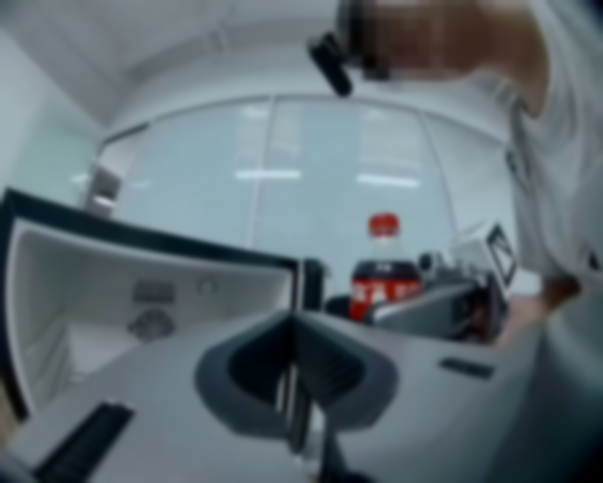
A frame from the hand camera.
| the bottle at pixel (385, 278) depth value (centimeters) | 11.8 |
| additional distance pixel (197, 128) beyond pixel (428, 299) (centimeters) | 82.0 |
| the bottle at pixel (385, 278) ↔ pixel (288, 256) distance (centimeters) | 62.9 |
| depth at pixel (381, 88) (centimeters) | 93.9 |
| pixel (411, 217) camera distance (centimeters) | 76.7 |
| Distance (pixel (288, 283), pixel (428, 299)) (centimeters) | 24.8 |
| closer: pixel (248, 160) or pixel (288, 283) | pixel (288, 283) |
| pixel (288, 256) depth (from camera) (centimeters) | 73.5 |
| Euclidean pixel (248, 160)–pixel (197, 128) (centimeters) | 55.4 |
